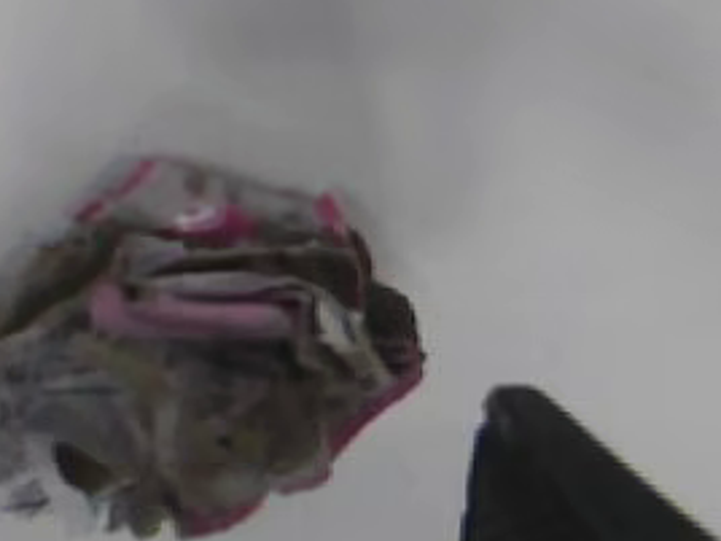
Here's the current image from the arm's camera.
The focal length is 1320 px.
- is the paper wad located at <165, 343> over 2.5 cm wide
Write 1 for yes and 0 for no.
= 1
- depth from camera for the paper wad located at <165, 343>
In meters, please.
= 0.123
